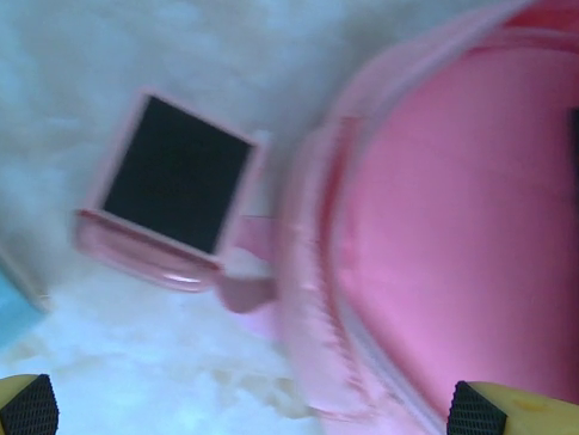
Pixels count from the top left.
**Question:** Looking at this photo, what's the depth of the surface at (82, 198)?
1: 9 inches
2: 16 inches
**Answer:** 1

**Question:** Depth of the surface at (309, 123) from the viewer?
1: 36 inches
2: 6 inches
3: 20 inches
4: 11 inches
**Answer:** 4

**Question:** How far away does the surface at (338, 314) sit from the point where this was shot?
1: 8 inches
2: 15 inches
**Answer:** 1

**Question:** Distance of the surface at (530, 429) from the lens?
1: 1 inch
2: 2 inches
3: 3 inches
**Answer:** 3

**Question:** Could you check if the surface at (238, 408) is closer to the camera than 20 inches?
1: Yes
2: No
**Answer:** 1

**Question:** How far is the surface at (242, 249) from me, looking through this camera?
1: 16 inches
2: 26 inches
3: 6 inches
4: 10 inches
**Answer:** 4

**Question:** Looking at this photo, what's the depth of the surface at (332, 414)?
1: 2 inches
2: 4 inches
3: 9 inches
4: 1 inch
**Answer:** 3

